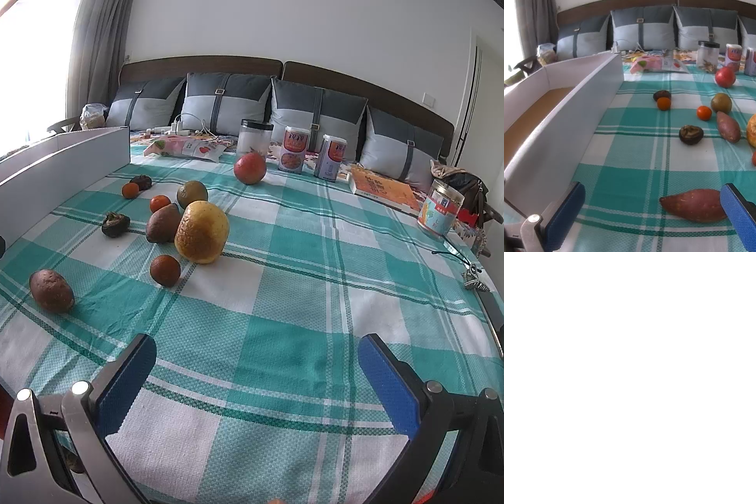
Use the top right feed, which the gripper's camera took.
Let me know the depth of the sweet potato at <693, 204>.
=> 0.16 m.
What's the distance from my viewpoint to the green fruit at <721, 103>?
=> 0.32 m.
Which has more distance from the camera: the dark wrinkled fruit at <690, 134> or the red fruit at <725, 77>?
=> The red fruit.
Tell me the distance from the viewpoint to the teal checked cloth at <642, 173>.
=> 0.24 m.
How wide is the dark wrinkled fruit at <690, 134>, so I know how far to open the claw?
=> 0.04 m.
